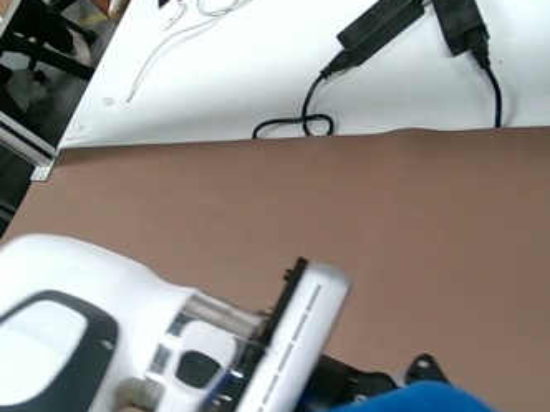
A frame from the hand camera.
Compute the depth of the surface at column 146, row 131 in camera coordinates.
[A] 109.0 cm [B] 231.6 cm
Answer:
[A]
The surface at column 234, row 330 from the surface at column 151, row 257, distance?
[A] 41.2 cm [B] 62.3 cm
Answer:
[B]
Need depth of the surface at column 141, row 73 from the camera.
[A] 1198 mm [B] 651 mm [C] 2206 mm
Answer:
[A]
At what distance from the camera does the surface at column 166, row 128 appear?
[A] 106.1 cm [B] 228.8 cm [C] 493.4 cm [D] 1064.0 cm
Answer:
[A]
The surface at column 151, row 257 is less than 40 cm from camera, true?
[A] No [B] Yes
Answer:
[A]
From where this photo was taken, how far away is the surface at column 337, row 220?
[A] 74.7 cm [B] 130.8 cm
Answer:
[A]
